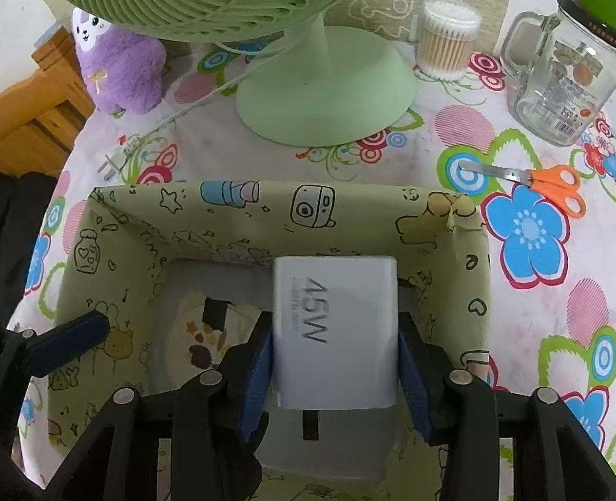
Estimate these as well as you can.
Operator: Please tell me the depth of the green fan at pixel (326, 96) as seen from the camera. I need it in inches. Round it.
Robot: 9 inches
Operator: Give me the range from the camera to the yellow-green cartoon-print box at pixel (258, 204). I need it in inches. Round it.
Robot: 5 inches
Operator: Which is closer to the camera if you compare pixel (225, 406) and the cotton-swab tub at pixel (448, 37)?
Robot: Pixel (225, 406)
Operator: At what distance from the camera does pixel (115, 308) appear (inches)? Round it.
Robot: 6 inches
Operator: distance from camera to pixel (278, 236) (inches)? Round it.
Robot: 5 inches
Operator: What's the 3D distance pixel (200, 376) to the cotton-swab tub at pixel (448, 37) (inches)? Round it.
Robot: 12 inches
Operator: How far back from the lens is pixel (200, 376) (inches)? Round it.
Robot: 3 inches
